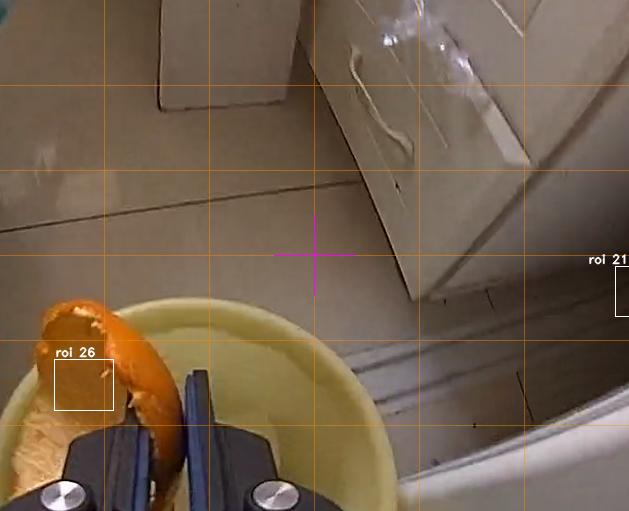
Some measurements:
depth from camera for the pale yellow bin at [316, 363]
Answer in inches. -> 12.3 inches.
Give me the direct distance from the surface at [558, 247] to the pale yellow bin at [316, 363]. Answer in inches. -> 14.5 inches.
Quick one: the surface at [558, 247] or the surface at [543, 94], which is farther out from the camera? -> The surface at [558, 247].
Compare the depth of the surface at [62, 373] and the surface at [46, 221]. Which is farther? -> The surface at [46, 221].
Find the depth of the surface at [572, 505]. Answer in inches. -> 7.0 inches.
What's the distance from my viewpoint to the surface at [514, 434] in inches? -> 23.7 inches.
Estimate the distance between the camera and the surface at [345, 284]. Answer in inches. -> 24.9 inches.
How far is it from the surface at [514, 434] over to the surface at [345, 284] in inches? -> 10.7 inches.
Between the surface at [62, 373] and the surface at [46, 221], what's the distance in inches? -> 20.0 inches.
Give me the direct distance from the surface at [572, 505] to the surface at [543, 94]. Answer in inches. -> 10.1 inches.
